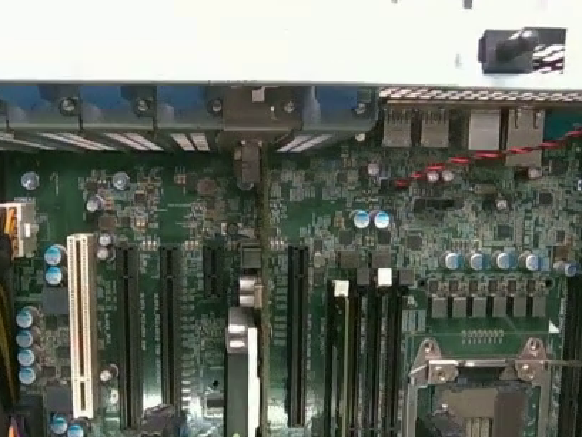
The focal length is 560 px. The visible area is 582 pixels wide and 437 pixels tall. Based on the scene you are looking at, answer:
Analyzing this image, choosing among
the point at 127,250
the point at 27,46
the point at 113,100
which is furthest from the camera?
the point at 127,250

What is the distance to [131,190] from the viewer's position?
264mm

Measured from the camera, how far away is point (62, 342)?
0.263 meters

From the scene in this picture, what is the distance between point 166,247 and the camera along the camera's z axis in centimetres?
26.3

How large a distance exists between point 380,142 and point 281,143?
0.068 m

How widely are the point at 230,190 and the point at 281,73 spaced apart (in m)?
0.152

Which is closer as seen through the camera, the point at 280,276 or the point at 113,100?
the point at 113,100

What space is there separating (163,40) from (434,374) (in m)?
0.222

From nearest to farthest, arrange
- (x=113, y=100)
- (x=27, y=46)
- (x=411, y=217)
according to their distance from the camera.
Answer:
(x=27, y=46), (x=113, y=100), (x=411, y=217)

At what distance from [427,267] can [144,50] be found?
0.202m

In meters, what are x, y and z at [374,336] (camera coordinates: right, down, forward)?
(0.041, 0.059, 0.279)

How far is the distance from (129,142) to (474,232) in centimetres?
17.3

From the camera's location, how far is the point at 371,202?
27.8 centimetres

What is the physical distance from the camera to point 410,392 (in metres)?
0.285

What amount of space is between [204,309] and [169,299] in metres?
0.019

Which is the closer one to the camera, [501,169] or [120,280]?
[120,280]

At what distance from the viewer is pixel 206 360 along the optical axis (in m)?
0.272

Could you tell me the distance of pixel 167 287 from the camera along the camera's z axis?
26.4cm

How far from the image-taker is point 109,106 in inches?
5.87

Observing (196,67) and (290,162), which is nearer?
(196,67)

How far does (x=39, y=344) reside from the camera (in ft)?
0.855

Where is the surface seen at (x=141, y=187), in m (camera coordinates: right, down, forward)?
(-0.071, -0.014, 0.265)

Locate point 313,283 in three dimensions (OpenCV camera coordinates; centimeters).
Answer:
(1.1, 3.2, 27.6)
